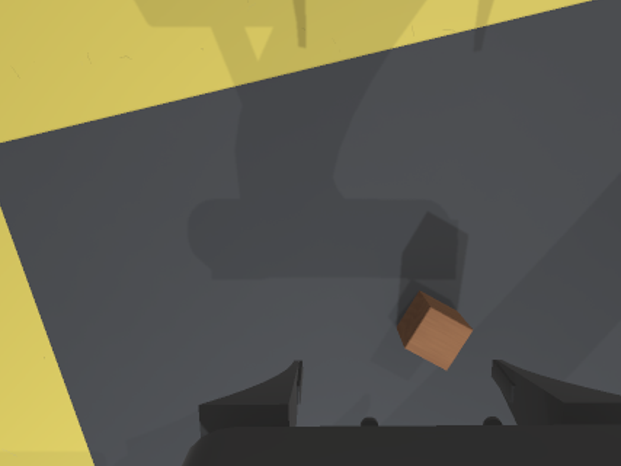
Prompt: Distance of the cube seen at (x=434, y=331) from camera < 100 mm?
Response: No

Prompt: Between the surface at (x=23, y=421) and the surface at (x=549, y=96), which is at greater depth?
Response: The surface at (x=23, y=421)

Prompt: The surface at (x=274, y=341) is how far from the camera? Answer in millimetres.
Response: 240 mm

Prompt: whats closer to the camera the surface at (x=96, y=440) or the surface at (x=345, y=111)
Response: The surface at (x=345, y=111)

